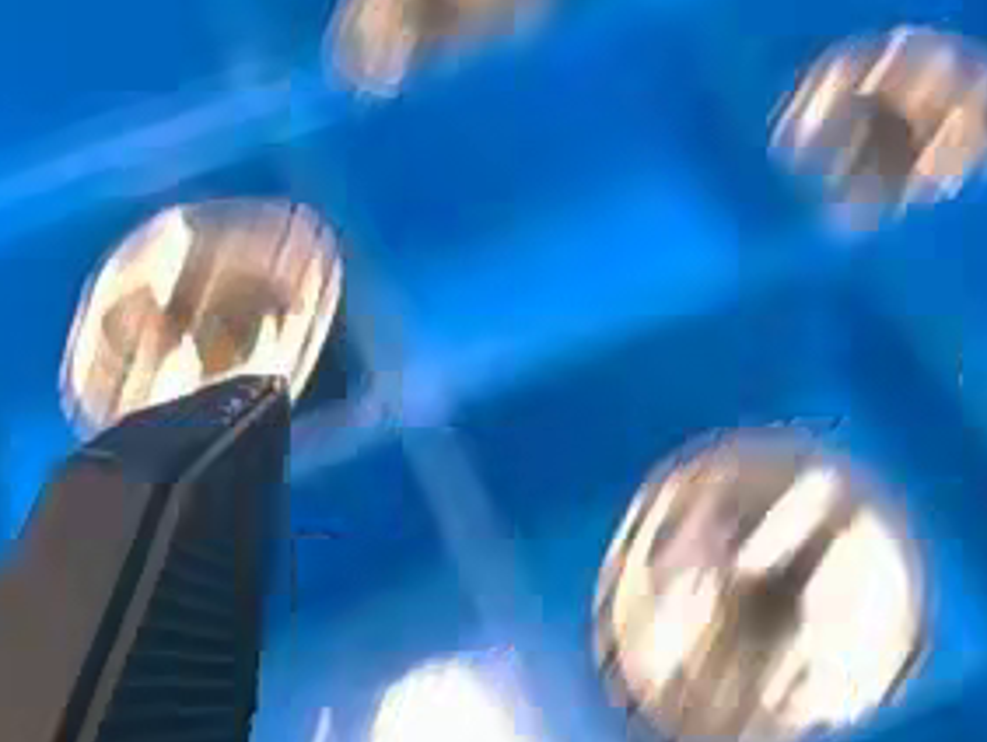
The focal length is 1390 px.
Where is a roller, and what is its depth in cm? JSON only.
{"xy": [761, 593], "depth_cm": 15.5}
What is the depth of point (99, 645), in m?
0.07
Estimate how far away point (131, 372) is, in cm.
17.5
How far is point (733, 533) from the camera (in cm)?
16.0
